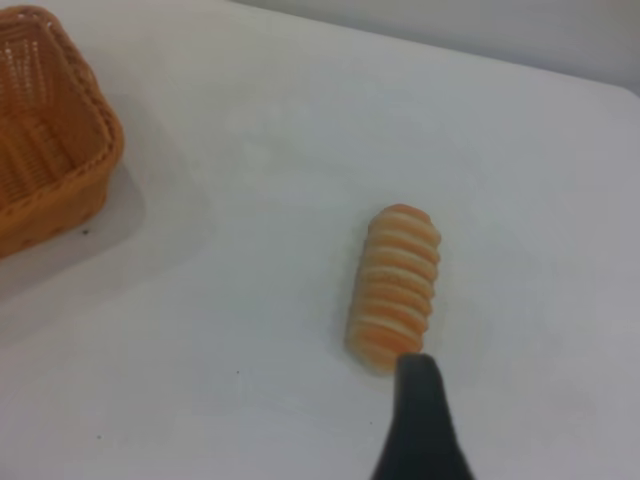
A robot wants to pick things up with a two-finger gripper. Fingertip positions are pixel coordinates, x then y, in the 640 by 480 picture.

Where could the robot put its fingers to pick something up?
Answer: [[342, 275], [443, 303]]

